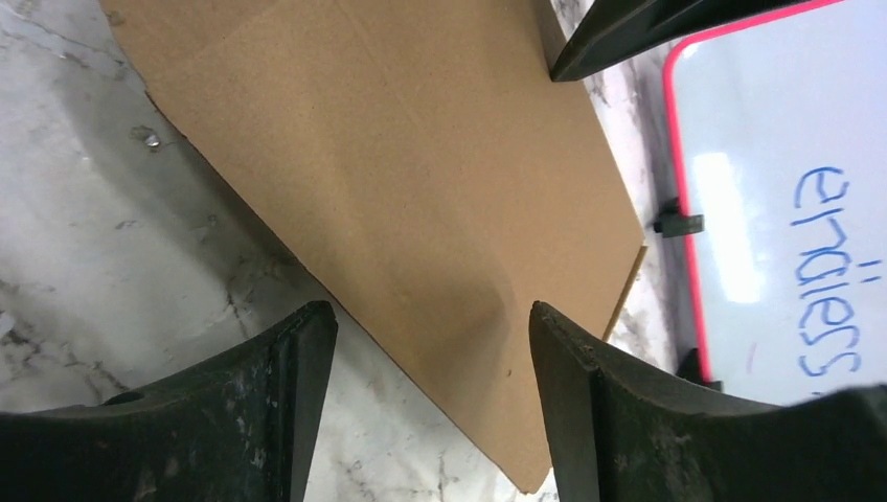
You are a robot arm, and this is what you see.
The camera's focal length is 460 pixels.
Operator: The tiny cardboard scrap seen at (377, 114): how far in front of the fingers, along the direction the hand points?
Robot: Roughly 2.4 cm
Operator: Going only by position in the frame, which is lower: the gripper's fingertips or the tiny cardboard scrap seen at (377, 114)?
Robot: The gripper's fingertips
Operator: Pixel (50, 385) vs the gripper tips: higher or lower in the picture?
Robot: Lower
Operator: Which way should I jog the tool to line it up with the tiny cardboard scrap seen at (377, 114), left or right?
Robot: Left
